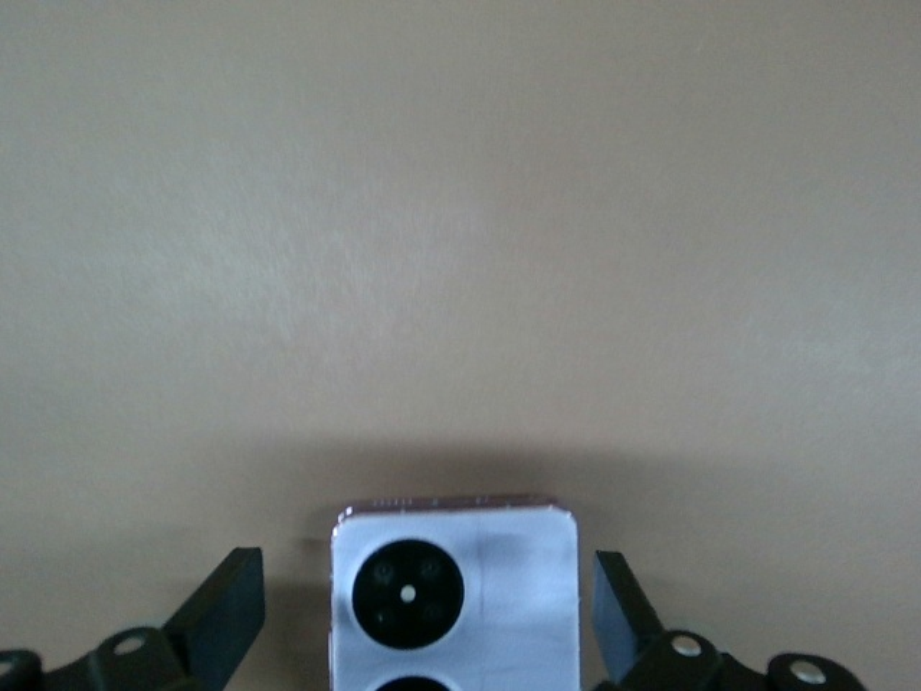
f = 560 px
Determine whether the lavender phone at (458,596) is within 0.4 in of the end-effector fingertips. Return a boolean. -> False
